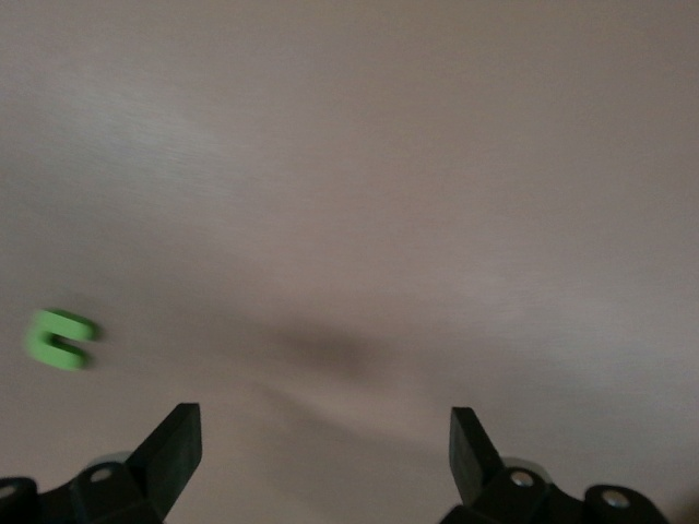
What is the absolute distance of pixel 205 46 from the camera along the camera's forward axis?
0.202 metres

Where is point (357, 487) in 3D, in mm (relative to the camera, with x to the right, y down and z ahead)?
(2, 111, 211)

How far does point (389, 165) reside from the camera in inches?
8.21

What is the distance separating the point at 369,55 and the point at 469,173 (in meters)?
0.076

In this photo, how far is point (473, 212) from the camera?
0.212 metres

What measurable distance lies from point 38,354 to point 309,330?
0.127 metres

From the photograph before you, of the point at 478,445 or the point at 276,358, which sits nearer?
the point at 478,445

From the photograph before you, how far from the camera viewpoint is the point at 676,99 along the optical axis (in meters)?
0.217

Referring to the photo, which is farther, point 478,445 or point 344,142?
point 344,142

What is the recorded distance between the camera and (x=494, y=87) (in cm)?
21.1

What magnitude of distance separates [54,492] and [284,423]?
0.367 feet

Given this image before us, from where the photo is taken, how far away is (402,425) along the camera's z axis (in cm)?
21.2

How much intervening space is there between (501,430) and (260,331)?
0.434 ft

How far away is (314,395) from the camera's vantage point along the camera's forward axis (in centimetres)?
20.9

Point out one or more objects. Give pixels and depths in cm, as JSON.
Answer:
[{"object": "small green letter", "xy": [47, 341], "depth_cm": 19.8}]

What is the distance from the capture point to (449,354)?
0.212 m

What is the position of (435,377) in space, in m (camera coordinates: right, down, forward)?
(0.041, 0.055, 0.212)
